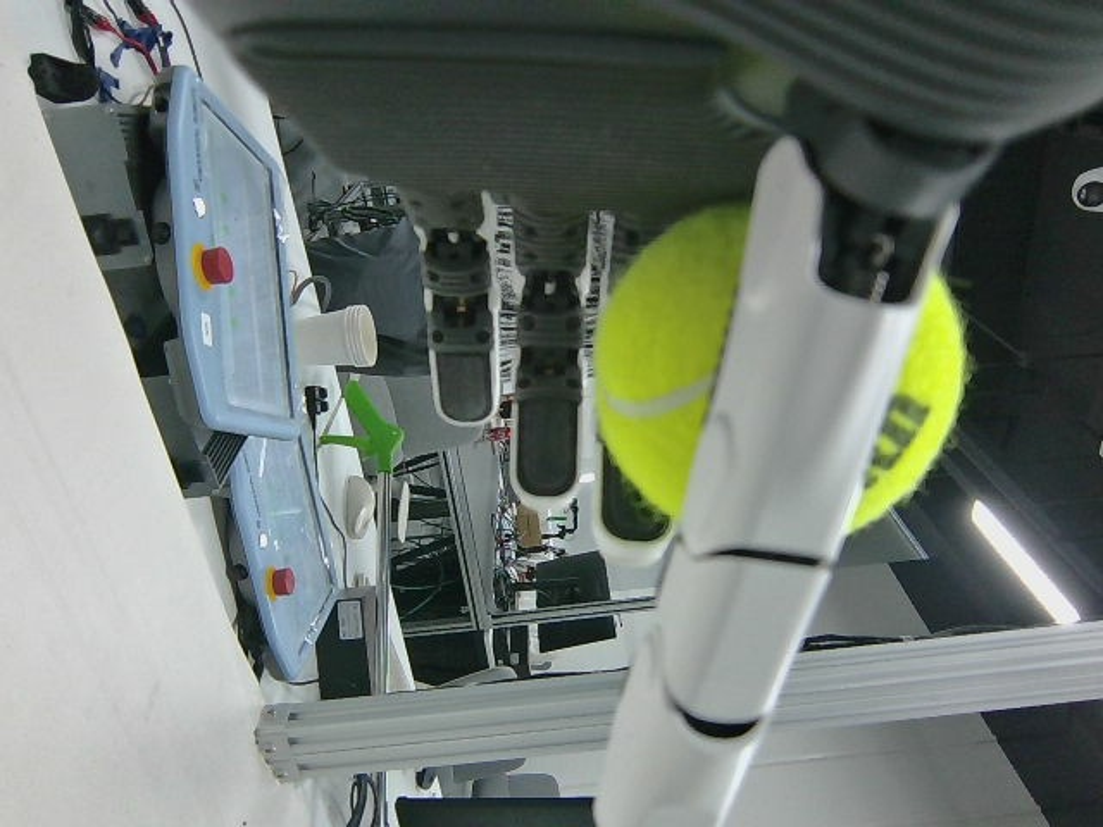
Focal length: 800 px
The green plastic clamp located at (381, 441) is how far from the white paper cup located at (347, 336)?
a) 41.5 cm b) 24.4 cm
b) 24.4 cm
